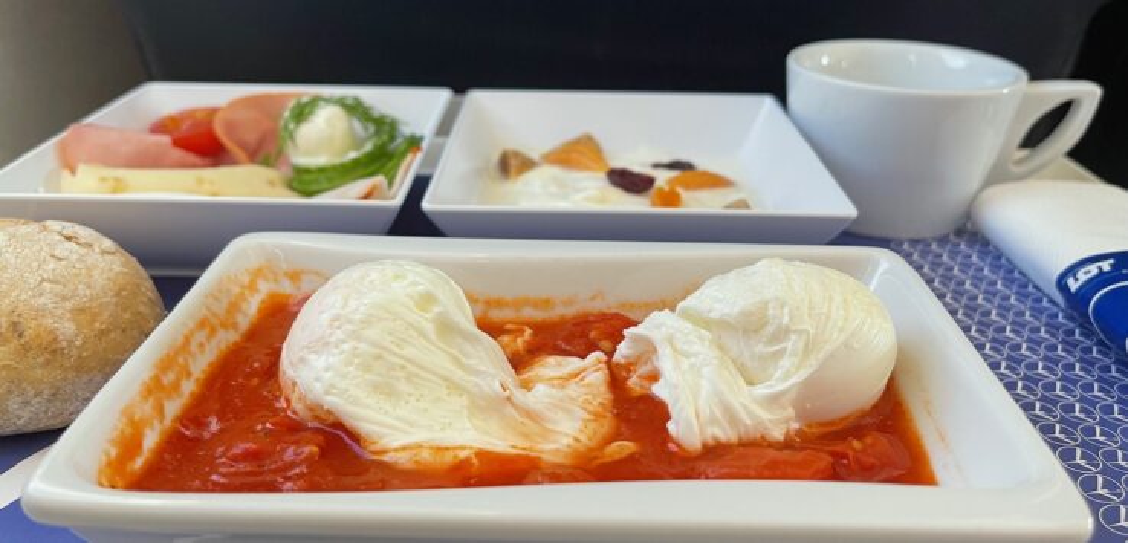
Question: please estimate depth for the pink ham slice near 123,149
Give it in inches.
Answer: 11.2

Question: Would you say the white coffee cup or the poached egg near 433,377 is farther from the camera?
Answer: white coffee cup

